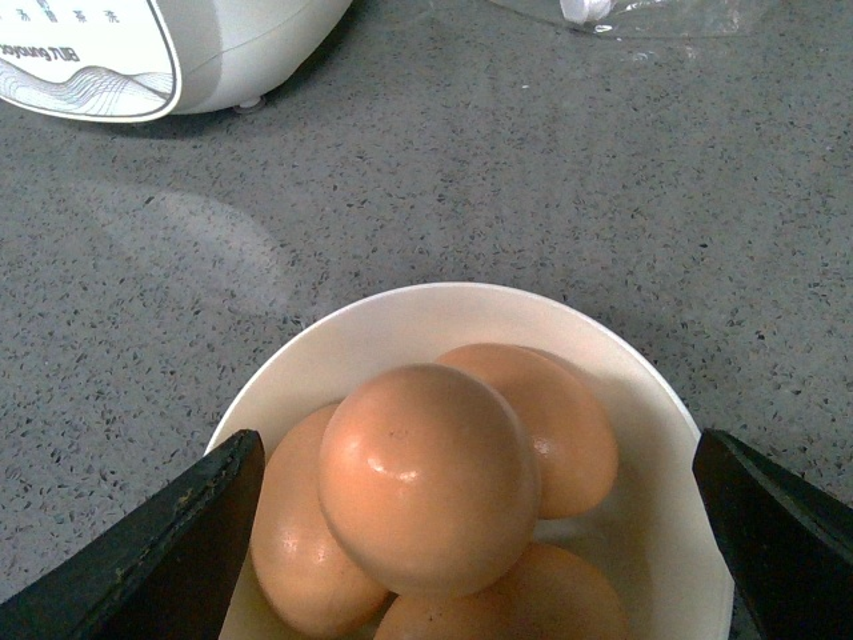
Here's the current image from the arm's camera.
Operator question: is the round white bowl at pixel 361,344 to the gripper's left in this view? Yes
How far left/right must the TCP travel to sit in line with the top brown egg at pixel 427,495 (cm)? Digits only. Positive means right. -0.8
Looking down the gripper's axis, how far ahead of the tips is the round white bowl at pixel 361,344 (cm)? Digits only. 4.9
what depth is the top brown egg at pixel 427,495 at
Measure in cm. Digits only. 8.5
